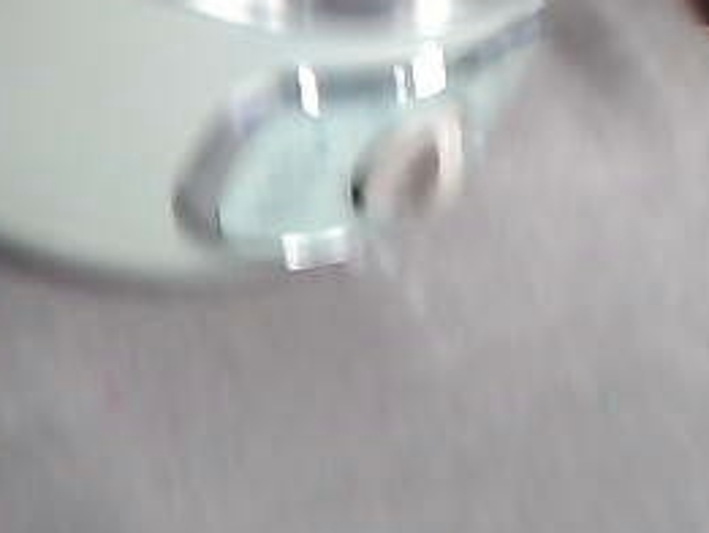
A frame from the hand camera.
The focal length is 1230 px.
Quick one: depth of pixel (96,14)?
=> 0.277 m.
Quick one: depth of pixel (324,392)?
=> 0.397 m.
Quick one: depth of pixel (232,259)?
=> 0.354 m.
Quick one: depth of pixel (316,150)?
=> 0.318 m.
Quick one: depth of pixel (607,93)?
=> 0.536 m.
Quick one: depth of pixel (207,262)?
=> 0.355 m.
